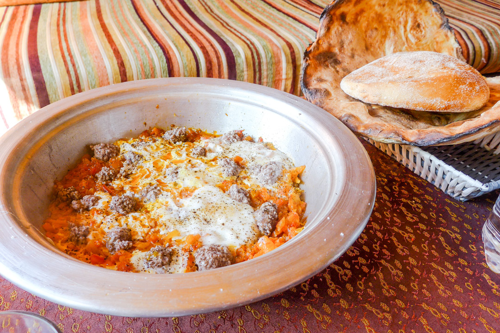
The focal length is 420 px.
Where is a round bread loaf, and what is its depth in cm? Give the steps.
Position in the image: (418, 83)
Edges: (342, 79), (488, 88)
Span in the image = sqrt((488 - 342)^2 + (88 - 79)^2) = 146 px
True span: about 15.1 cm
Distance from the camera = focal length * true span / span in the image = 420 * 15.1 / 146 = 43.4 cm
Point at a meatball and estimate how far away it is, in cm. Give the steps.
Position in the image: (212, 257)
Edges: (194, 259), (231, 255)
Span in the image = sqrt((231 - 194)^2 + (259 - 255)^2) = 37 px
True span: about 3.1 cm
Distance from the camera = focal length * true span / span in the image = 420 * 3.1 / 37 = 35.2 cm
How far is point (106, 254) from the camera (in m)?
0.367
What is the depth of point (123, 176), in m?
0.445
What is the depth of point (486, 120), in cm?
38.4
